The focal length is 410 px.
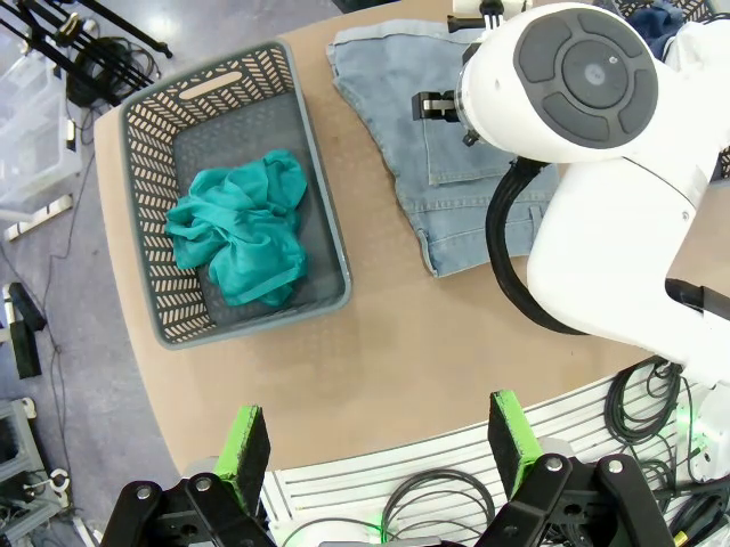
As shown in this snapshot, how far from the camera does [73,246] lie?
1.451 m

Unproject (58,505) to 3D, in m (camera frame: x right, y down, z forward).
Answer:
(-1.473, 1.114, 1.365)

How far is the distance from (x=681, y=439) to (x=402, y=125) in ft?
2.651

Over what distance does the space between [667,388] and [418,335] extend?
54.4cm

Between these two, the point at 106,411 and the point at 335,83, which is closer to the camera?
the point at 335,83

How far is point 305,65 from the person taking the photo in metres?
0.519

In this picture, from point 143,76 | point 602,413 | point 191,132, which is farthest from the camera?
point 143,76

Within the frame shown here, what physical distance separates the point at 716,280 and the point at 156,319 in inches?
31.02

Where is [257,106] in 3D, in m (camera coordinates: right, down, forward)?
(-0.145, -0.231, 0.520)

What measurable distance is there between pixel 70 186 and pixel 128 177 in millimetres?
1488

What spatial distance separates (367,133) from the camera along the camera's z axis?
514 millimetres

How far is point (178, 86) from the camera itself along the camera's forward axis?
1.380ft

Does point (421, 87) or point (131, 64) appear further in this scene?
point (131, 64)

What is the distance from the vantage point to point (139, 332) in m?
0.545

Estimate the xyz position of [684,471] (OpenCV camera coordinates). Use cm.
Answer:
(68.4, 41.7, 60.9)

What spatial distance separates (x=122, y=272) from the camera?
1.789ft

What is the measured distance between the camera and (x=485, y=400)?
508 mm

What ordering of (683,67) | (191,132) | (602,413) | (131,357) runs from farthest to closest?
(131,357) → (602,413) → (191,132) → (683,67)

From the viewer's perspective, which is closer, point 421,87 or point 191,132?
point 421,87

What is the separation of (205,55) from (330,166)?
1.321 metres

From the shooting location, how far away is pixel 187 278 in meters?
0.505

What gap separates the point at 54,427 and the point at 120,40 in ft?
6.041

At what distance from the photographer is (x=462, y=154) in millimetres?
481
